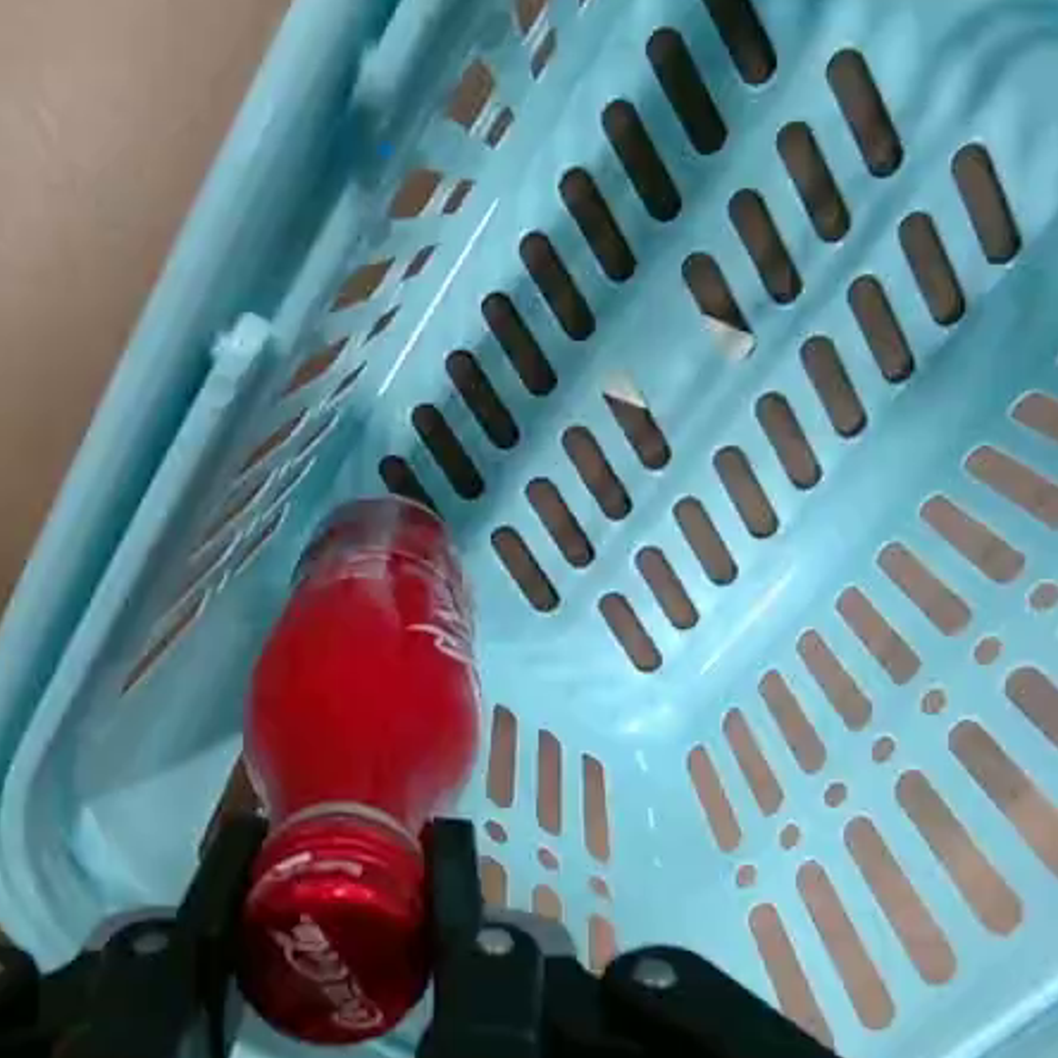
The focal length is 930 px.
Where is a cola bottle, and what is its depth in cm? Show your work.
Location: (361, 692)
Edge pixels: (245, 768), (469, 770)
Span in the image = √((469 - 245)² + (770 - 768)²) = 224 px
True span ≈ 4.4 cm
Distance = focal length · true span / span in the image = 930 · 4.4 / 224 = 18.3 cm
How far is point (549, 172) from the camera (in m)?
0.284
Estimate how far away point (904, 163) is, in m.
0.273
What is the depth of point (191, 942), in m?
0.112
